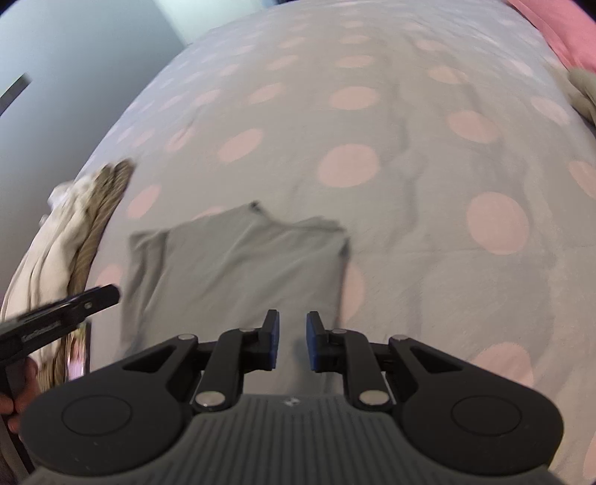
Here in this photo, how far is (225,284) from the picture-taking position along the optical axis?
300mm

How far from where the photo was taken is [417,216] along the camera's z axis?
0.27 m

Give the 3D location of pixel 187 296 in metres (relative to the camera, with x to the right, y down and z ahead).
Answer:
(-0.125, 0.049, 0.314)

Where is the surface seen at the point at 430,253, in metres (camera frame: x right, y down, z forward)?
(0.131, -0.001, 0.245)

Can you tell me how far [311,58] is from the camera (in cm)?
53.6

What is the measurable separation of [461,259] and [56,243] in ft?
2.06

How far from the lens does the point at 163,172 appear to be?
0.48m

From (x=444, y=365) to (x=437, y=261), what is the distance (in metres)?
0.19

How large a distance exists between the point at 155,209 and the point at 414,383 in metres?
0.46

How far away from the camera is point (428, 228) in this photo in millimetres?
258

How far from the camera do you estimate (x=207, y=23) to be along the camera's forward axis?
1822mm

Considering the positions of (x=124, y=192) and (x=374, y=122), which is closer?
(x=374, y=122)

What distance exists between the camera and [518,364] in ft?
0.55

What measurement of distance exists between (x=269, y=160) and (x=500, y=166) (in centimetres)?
31.3

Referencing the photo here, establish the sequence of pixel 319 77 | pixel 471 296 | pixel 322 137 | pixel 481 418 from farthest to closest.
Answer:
pixel 319 77, pixel 322 137, pixel 471 296, pixel 481 418

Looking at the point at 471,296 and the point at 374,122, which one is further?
the point at 374,122

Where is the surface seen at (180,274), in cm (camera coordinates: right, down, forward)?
(-14.2, 2.5, 33.4)

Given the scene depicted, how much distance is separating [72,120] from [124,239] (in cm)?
157.1

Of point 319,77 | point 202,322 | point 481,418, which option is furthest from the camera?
point 319,77

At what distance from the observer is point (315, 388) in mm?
200

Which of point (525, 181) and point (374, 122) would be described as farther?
point (374, 122)

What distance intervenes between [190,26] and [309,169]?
2701mm

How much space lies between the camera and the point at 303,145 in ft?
1.24
